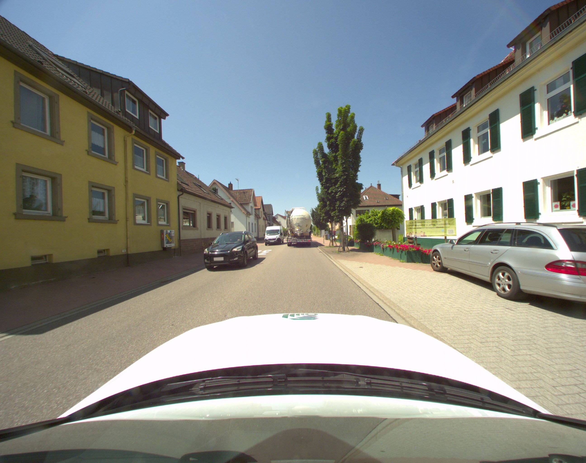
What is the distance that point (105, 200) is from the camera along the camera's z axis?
9632 mm

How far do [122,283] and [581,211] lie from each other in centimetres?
1533

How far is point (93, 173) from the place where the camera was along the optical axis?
8.91 metres

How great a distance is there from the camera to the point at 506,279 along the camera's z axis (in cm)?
427

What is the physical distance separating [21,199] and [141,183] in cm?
533

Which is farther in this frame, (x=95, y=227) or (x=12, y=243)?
(x=95, y=227)

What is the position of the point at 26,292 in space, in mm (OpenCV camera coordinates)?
(-7547, 1711, 6122)

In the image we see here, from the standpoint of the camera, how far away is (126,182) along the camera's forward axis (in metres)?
10.5

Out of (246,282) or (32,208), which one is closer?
(246,282)

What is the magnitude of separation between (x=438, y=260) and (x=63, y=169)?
1315 centimetres

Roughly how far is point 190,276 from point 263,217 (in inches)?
1582

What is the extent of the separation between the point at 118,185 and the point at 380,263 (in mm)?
12218

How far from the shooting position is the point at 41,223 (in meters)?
7.05

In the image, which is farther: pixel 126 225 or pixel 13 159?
pixel 126 225

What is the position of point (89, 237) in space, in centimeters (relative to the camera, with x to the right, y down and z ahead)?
(-819, 28, 865)

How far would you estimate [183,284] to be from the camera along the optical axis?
280 inches

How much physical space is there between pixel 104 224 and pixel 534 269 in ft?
44.2

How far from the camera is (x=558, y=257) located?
3387 millimetres

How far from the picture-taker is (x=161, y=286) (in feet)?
22.7

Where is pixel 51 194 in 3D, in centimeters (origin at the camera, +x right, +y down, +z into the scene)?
(-843, -122, 752)

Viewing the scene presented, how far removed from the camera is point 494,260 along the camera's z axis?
457 cm

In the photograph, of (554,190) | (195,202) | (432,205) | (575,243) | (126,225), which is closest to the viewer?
(575,243)

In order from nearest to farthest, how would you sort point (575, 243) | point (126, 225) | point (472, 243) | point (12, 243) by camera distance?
point (575, 243), point (472, 243), point (12, 243), point (126, 225)
